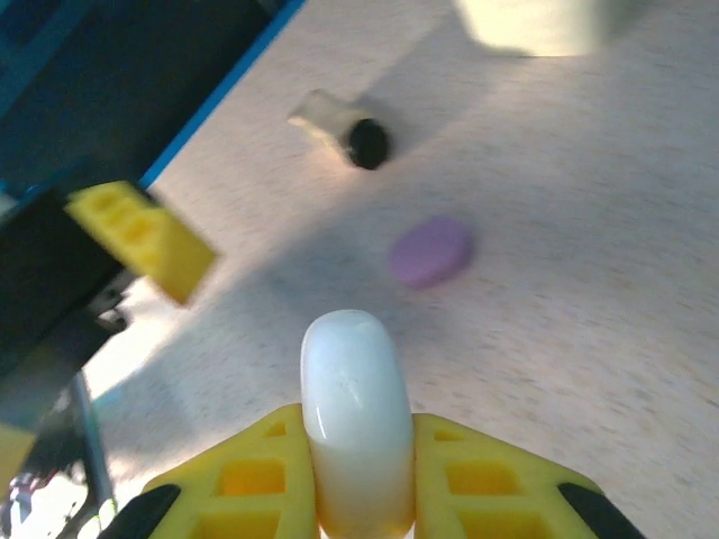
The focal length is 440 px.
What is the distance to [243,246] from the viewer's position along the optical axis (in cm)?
45.0

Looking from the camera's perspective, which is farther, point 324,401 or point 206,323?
point 206,323

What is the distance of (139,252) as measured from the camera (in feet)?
0.505

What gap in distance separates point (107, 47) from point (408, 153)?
1.519 ft

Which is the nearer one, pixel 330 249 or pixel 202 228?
pixel 330 249

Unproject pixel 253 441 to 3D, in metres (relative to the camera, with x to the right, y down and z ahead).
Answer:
(-0.019, 0.029, 0.076)

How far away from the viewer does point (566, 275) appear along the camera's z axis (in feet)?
0.879

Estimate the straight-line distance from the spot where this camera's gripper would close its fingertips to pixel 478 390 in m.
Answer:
0.190

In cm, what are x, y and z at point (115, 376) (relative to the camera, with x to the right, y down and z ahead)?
(-26.4, 11.0, 46.8)

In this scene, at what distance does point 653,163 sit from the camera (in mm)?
270

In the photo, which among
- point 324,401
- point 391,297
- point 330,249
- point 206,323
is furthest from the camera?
point 206,323

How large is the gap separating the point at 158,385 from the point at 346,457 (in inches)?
16.10

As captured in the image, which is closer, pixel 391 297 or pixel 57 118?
pixel 391 297

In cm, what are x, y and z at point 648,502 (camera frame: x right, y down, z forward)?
(13.4, 10.7, 20.3)

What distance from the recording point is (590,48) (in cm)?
32.7

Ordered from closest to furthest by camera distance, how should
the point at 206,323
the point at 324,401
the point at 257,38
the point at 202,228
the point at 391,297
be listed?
the point at 324,401
the point at 391,297
the point at 206,323
the point at 202,228
the point at 257,38

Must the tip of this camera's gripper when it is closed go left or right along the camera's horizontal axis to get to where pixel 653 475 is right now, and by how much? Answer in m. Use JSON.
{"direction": "right", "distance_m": 0.137}

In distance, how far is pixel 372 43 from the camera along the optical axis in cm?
48.9

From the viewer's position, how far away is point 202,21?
2.041 ft

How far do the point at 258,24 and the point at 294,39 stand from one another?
0.392 feet

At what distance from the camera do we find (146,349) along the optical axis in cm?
45.9

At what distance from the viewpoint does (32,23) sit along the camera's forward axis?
20.51 inches

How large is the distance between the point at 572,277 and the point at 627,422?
86 millimetres

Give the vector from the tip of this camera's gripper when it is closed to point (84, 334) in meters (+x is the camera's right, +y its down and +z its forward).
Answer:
(-0.133, -0.006, 0.114)

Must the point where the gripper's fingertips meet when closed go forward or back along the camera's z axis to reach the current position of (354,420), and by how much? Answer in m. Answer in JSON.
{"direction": "back", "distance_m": 0.019}

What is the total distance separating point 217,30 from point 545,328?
2.064 feet

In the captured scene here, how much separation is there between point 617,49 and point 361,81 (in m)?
0.243
